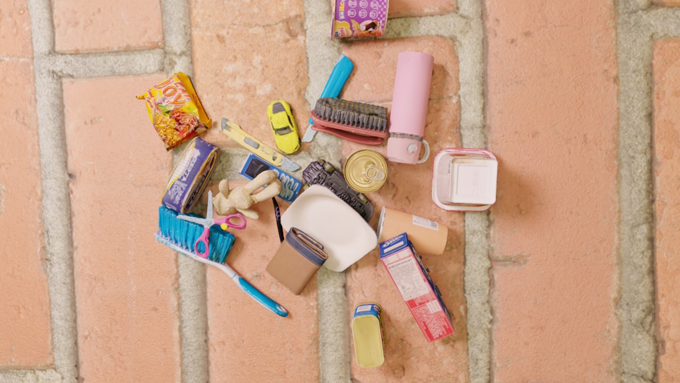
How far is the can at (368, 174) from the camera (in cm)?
88.6
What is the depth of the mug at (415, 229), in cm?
90.2
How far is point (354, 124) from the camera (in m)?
0.876
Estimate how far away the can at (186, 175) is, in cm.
94.2
